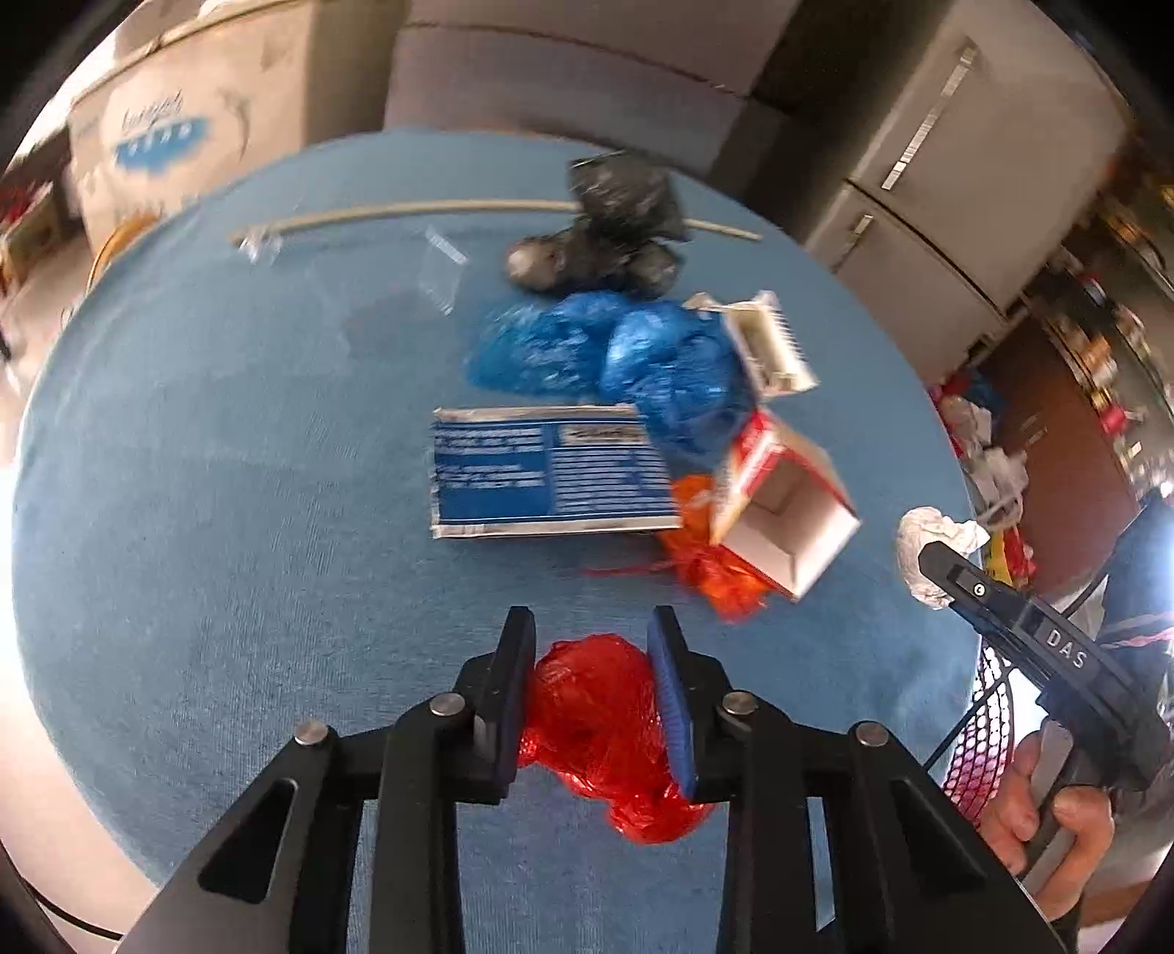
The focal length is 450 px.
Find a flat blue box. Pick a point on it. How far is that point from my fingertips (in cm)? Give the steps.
Where the fingertips would meet: pixel (585, 619), depth ≈ 13.1 cm
Flat blue box: pixel (547, 481), depth ≈ 15.8 cm
Forward = object depth - fingertip depth = 15.8 - 13.1 = 2.7 cm
Right of the fingertips ≈ -1.3 cm
Down from the fingertips ≈ -4.2 cm
Total distance = sqrt(forward^2 + right^2 + down^2) = sqrt(2.7^2 + (-1.3)^2 + (-4.2)^2) = 5.2 cm
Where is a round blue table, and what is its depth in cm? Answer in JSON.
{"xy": [221, 478], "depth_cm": 15.5}
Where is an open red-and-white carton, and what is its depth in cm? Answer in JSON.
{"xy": [786, 514], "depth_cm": 17.3}
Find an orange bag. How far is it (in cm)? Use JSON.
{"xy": [716, 566], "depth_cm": 17.8}
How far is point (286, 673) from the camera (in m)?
0.130
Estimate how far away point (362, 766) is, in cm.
6.4
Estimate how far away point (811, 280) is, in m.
0.452
